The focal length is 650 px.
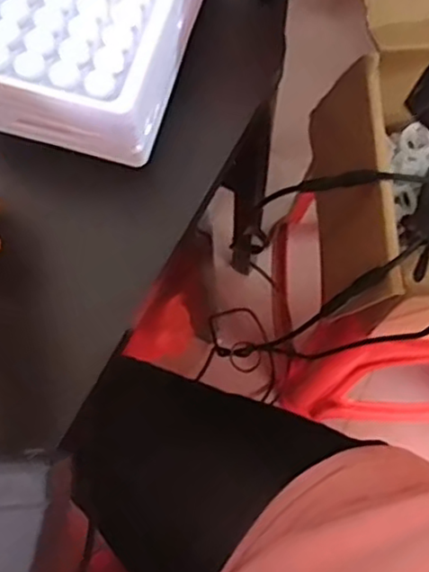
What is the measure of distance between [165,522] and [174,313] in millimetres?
367

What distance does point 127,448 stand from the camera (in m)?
0.548

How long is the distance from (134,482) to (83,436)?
5.8cm

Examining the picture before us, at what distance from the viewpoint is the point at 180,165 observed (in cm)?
33.4

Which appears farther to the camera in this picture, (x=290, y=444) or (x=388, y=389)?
(x=388, y=389)

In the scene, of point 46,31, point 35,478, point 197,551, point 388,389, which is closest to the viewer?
point 35,478

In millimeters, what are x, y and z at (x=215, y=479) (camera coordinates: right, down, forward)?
(1, 165, 550)

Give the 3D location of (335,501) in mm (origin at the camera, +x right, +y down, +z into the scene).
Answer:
(81, 143, 430)

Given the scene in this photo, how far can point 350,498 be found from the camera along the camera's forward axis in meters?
0.429

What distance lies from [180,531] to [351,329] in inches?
11.25

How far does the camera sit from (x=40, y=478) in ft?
0.628

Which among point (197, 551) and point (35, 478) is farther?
point (197, 551)

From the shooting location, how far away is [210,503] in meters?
0.545

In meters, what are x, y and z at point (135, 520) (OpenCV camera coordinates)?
(-0.065, 0.193, 0.532)

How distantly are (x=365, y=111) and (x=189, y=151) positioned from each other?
0.745 feet

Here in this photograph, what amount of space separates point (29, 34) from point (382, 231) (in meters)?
0.291

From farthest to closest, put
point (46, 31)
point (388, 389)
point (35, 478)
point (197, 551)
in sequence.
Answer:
point (388, 389) → point (197, 551) → point (46, 31) → point (35, 478)

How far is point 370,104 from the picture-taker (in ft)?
1.650

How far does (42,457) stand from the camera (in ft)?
0.668

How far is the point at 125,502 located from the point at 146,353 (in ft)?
1.237

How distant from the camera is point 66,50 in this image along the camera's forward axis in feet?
0.911

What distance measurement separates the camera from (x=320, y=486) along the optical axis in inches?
17.74
